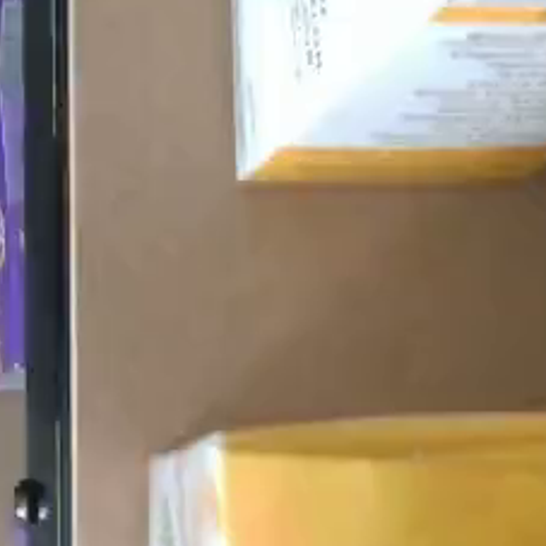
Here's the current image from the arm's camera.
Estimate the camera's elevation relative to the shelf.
The lens's height over the shelf is 25.3 cm.

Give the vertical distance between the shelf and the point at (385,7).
The point at (385,7) is 8.6 cm above the shelf.

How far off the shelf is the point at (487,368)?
The point at (487,368) is 0.0 cm above the shelf.

